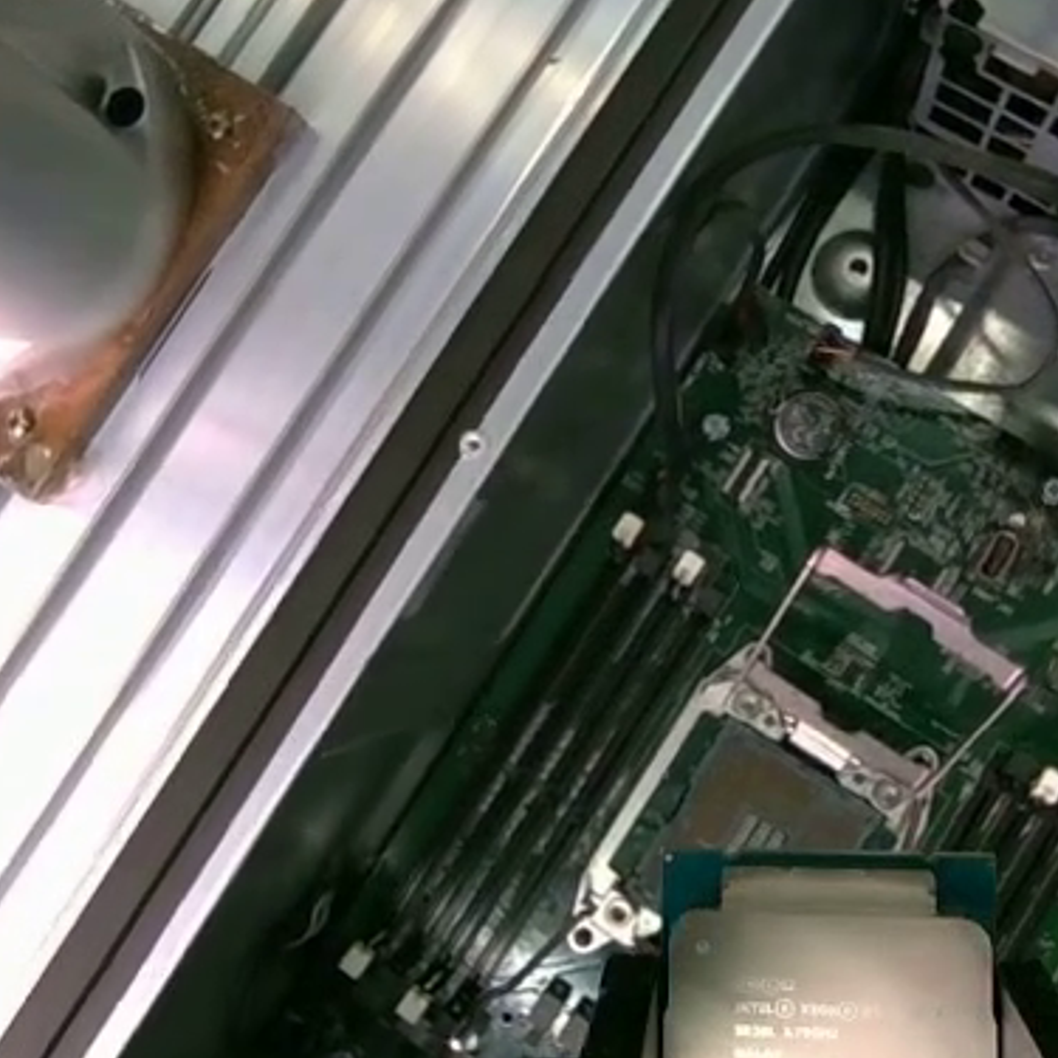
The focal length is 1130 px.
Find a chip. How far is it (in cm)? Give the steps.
Pixel: (828, 1011)
Edge pixels: (661, 994), (997, 994)
Size in the image = 997 - 661 = 336 px
Physical size: about 4.4 cm
Distance = focal length * physical size / size in the image = 1130 * 4.4 / 336 = 14.8 cm
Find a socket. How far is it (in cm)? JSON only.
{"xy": [771, 808], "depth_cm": 32.0}
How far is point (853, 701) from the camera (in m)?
0.325
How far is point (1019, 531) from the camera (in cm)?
32.4
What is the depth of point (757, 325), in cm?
33.0
